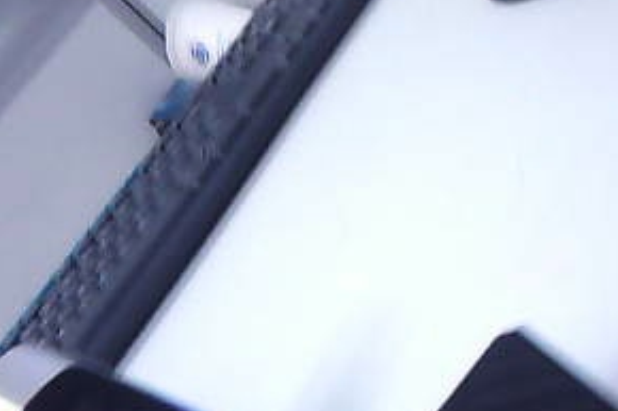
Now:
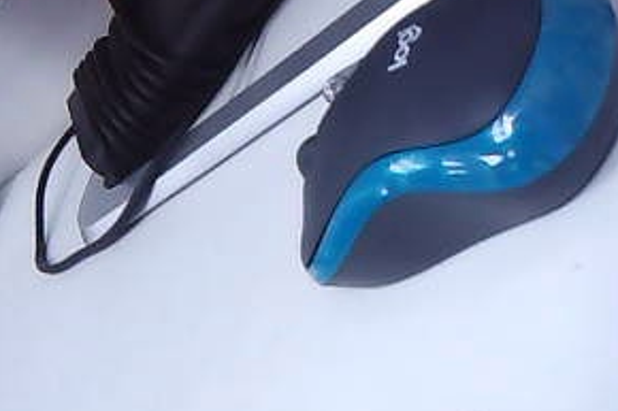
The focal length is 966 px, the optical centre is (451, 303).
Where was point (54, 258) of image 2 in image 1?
out of view
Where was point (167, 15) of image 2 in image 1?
out of view
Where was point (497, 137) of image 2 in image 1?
out of view
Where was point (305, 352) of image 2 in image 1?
out of view
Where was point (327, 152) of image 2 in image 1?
out of view
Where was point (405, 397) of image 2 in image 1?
out of view
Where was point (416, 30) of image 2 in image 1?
out of view
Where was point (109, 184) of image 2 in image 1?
out of view
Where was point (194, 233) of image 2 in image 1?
out of view
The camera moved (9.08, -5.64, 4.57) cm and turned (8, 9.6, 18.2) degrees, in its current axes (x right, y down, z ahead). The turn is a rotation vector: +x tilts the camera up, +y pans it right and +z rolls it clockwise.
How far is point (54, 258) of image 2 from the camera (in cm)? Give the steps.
Same point in image 1: out of view, so can't triangulate
Estimated depth ~ 45.9 cm
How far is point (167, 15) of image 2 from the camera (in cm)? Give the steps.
Same point in image 1: out of view, so can't triangulate
Estimated depth ~ 39.4 cm
